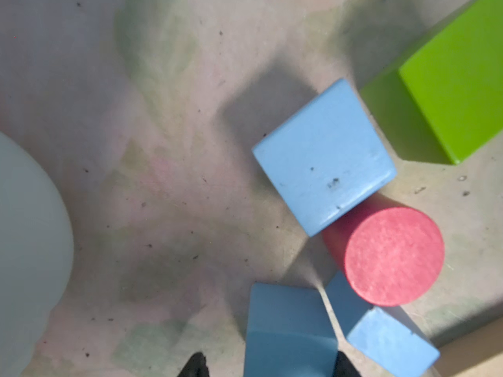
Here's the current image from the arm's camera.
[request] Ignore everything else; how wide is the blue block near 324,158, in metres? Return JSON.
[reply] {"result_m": 0.030}
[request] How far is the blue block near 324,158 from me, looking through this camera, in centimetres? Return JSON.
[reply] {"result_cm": 7.3}
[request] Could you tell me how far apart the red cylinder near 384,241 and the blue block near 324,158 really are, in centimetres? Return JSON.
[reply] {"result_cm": 2.8}
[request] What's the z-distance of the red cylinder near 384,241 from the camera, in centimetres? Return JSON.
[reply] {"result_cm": 7.6}
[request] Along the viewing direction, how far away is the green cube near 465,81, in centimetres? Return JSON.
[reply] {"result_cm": 6.8}
